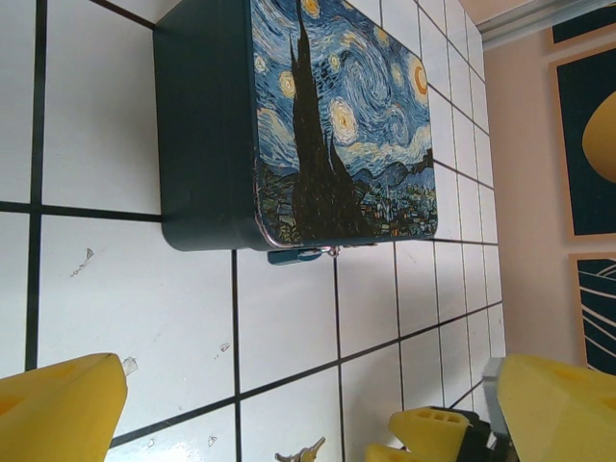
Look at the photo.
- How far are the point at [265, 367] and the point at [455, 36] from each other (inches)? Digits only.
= 23.2
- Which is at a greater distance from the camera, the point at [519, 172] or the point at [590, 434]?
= point at [519, 172]
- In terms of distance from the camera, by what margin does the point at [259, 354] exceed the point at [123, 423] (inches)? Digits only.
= 2.6
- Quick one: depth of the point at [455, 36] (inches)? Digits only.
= 23.2
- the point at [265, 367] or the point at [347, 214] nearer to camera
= point at [347, 214]
